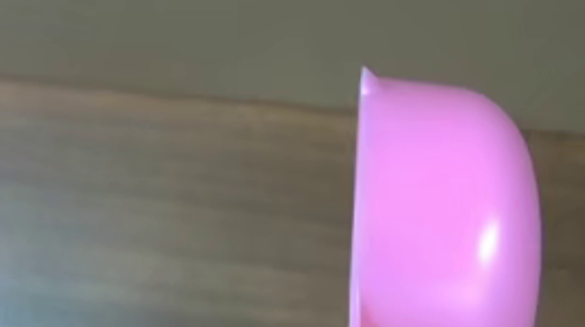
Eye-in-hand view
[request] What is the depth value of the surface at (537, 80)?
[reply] 19.4 inches.
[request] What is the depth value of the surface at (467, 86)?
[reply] 20.2 inches.
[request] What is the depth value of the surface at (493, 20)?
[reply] 17.9 inches.
